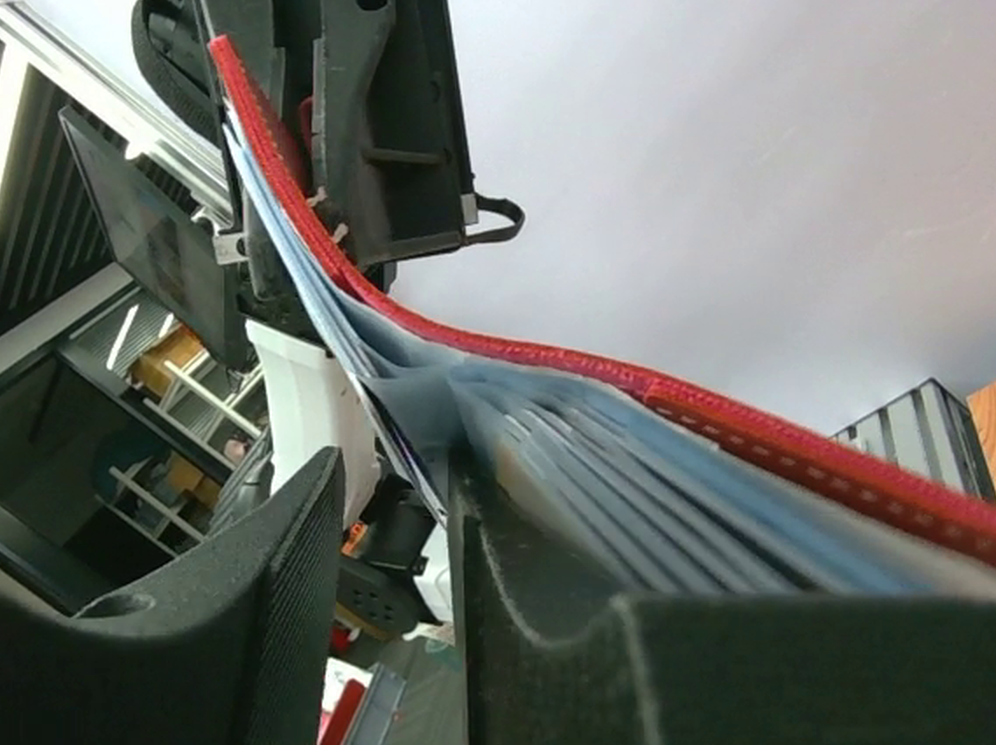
Query: How far left or right of the fingertips is the red stitched cover located at (813, 462)?
Result: 2.3 inches to the right
